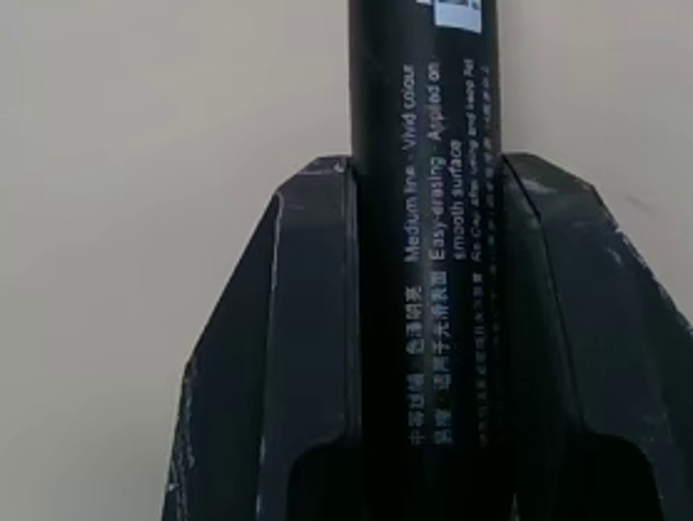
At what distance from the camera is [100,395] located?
15.8 cm

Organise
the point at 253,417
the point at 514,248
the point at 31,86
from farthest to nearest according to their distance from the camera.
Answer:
the point at 31,86
the point at 514,248
the point at 253,417

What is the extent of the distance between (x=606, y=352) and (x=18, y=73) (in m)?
0.107

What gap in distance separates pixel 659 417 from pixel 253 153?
0.093 m

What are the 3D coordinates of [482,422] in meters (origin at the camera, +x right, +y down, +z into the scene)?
(0.014, 0.017, 0.109)

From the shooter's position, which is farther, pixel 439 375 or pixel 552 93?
pixel 552 93

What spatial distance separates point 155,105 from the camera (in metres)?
0.158

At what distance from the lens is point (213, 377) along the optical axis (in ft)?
0.290

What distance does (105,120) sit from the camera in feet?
0.514

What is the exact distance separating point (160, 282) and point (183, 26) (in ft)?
0.137

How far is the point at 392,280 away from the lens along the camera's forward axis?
0.363 ft

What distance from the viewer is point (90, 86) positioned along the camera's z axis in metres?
0.156

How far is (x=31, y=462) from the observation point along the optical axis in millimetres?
157

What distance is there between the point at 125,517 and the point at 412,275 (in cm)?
7.5

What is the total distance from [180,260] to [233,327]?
68 millimetres

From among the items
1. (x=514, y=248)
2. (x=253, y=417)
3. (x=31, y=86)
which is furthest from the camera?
(x=31, y=86)

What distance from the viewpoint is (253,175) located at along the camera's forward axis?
0.160m

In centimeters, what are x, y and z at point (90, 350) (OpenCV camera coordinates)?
(-4.0, 1.4, 15.8)

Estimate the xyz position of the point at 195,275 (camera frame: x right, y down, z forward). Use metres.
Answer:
(-0.024, 0.002, 0.160)

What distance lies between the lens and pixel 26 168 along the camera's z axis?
15.5cm

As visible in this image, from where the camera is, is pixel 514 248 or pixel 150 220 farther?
pixel 150 220

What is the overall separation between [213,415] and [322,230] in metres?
0.025

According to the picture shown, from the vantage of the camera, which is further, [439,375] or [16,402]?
[16,402]
